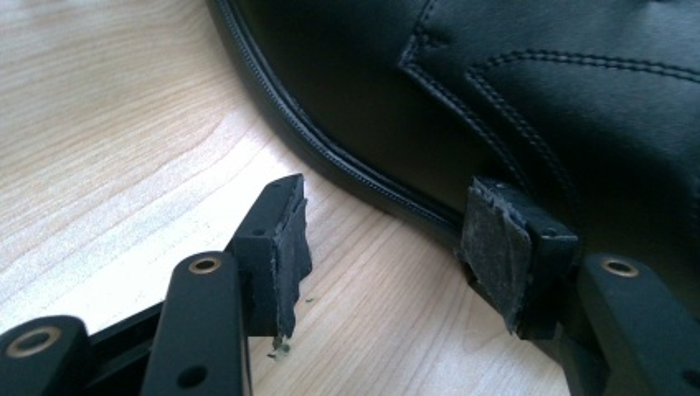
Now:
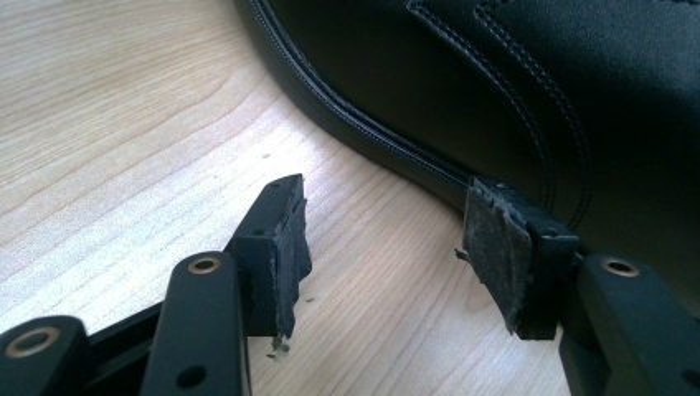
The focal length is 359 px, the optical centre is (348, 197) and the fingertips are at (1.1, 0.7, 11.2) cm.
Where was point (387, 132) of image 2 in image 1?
[381, 178]
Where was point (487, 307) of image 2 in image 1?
[482, 349]
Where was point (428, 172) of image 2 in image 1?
[422, 216]
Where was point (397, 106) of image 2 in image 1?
[390, 154]
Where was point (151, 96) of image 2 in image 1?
[141, 145]
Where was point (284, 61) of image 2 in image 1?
[276, 106]
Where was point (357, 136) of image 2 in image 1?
[351, 180]
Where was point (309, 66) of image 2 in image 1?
[301, 113]
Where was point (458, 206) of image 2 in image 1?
[450, 244]
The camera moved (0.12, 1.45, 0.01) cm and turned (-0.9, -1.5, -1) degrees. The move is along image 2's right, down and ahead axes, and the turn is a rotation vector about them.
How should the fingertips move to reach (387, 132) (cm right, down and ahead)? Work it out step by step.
Same point in image 1: (381, 178)
Lens distortion: small
With the camera's turn undone = (381, 178) rotated by (0.9, 1.5, 1) degrees = (391, 173)
Parallax in y = 173 - 132 = 41 px
Pixels from centre = 173 - 197 = -24 px
Depth = (focal length * move down - pixels from centre * move ahead) / parallax = (359 * 1.45 - (-24) * 0.01) / 41 = (520.55 - (-0.24)) / 41 = 520.79 / 41 = 12.7 cm
Right of the camera = (x - centre x) * depth / focal length = (387 - 348) * 12.7 / 359 = 1.4 cm
Down from the camera = (y - centre y) * depth / focal length = (132 - 197) * 12.7 / 359 = -2.3 cm
From the fingertips = (right, down, depth) - fingertips = (1.4, -2.3, 12.7) - (1.1, 0.7, 11.2) = (0.3, -3.0, 1.5) cm
Between the fingers? no
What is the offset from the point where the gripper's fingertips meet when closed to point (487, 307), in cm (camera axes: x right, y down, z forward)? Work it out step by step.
Same point in image 1: (482, 349)
Lens distortion: small
With the camera's turn undone = (482, 349) rotated by (0.9, 1.5, 1) degrees = (489, 346)
Parallax in y = 346 - 307 = 39 px
Pixels from centre = 346 - 197 = 149 px
Depth = (focal length * move down - pixels from centre * move ahead) / parallax = (359 * 1.45 - 149 * 0.01) / 39 = (520.55 - 1.49) / 39 = 519.06 / 39 = 13.3 cm
Right of the camera = (x - centre x) * depth / focal length = (487 - 348) * 13.3 / 359 = 5.1 cm
Down from the camera = (y - centre y) * depth / focal length = (307 - 197) * 13.3 / 359 = 4.1 cm
From the fingertips = (right, down, depth) - fingertips = (5.1, 4.1, 13.3) - (1.1, 0.7, 11.2) = (4.0, 3.4, 2.1) cm
Between the fingers? no
